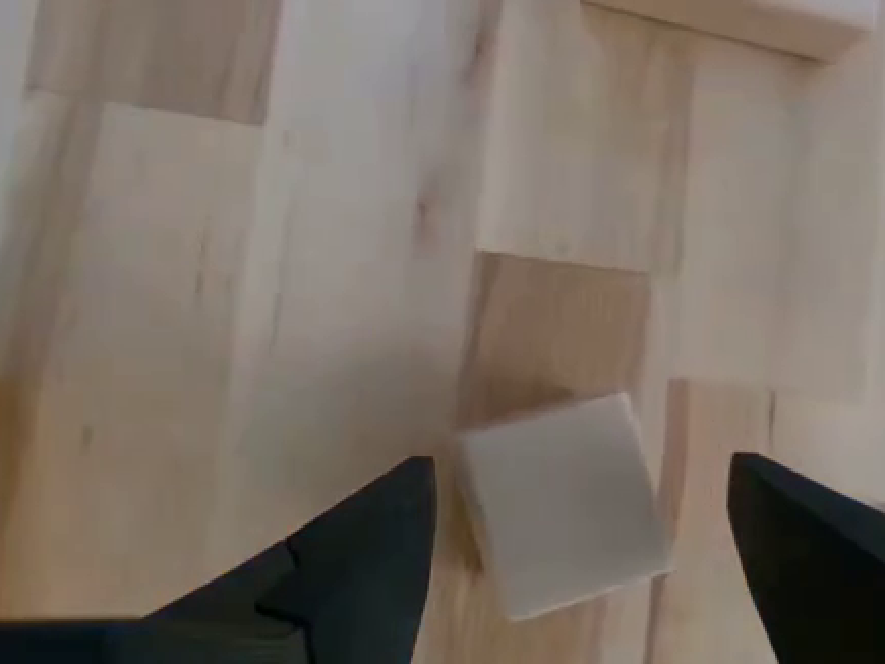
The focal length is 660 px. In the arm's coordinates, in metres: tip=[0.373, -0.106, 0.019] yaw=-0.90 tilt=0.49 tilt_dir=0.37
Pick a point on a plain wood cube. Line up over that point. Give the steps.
Plain wood cube: at (562, 498)
Going straight down, the gripper lands at: (588, 479)
Gap right in the image ≈ -0.005 m
Gap up in the image ≈ -0.003 m
Image right, in the arm's axes = (cos(yaw), sin(yaw)) = (cos(-0.90), sin(-0.90)) = (0.622, -0.783)
Image up, in the arm's axes = (-sin(yaw), cos(yaw)) = (0.783, 0.622)
Move = gap right · image right + gap up · image up = -0.005 · (0.622, -0.783) + (-0.003) · (0.783, 0.622) = (-0.005, 0.002) m
Goal = tip + move = (0.373, -0.106) + (-0.005, 0.002) = (0.368, -0.104) m
Length of the move = √((-0.005)² + 0.002²) = 0.005 m
Lined up to begin with (within 0.02 m)? 0.005 < 0.02, so yes
